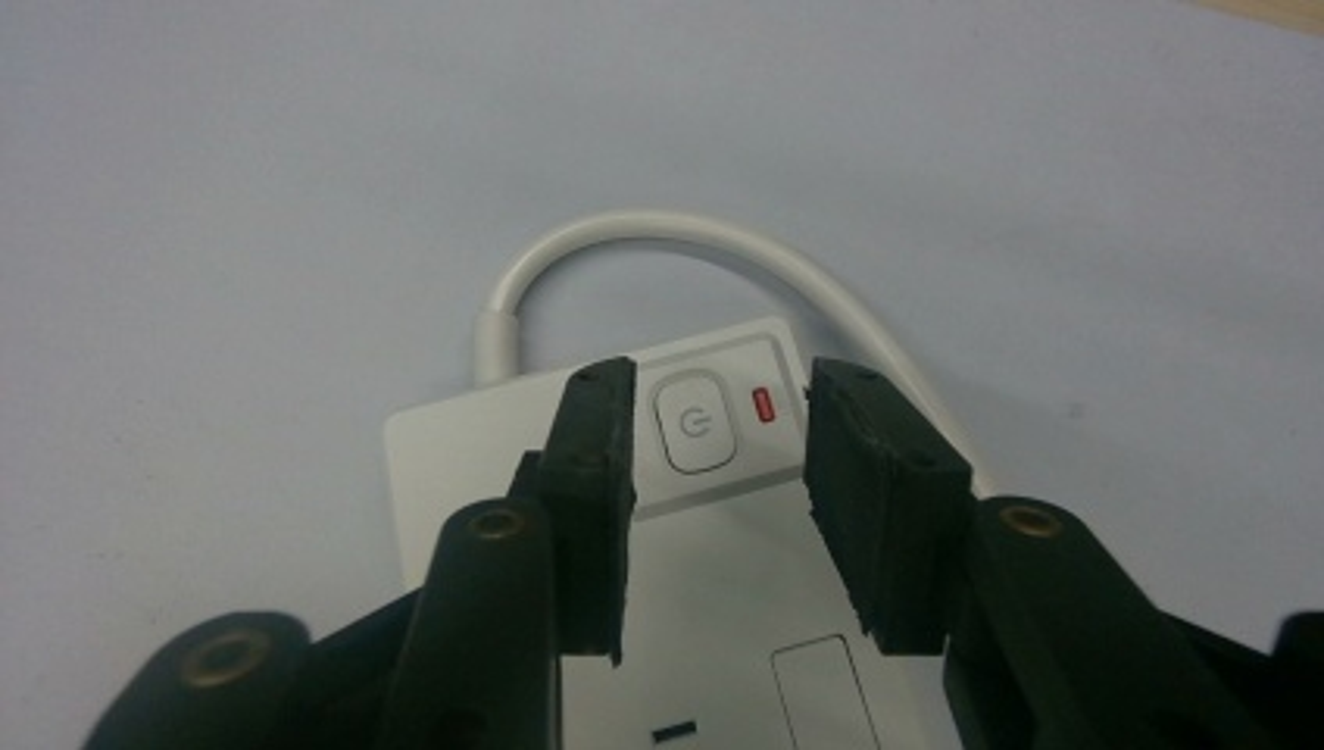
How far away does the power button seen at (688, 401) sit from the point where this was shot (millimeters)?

128 mm.

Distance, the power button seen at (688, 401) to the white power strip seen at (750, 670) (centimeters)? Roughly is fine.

5 cm.

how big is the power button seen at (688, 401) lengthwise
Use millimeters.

19 mm.

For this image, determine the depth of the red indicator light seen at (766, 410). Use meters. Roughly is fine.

0.13 m.

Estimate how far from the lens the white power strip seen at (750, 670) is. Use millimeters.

117 mm.

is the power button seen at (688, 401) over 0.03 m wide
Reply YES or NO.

NO.

